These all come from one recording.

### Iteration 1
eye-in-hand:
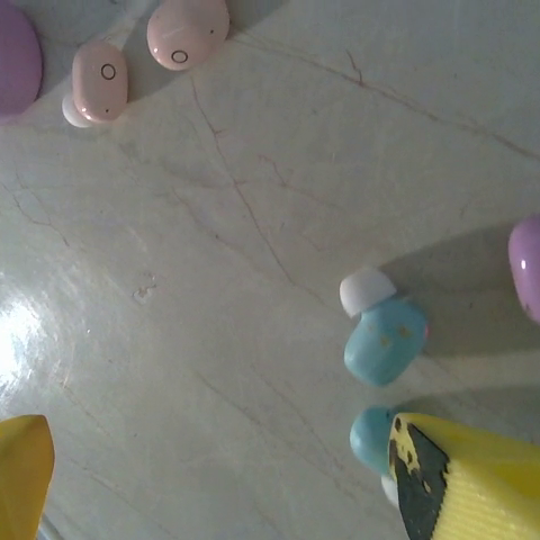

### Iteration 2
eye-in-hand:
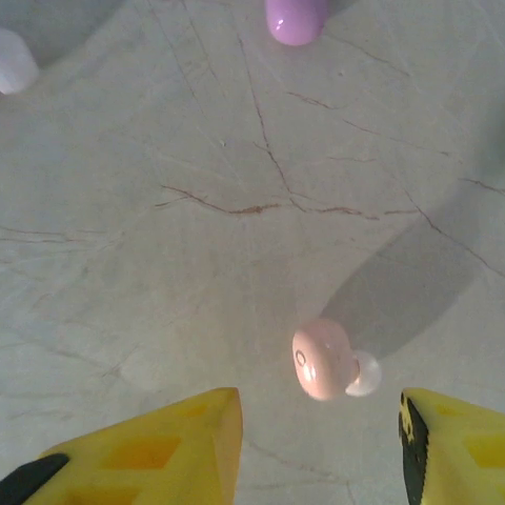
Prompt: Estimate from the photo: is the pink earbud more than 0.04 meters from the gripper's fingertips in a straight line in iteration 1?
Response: Yes

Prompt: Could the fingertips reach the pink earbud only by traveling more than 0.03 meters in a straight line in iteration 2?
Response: No

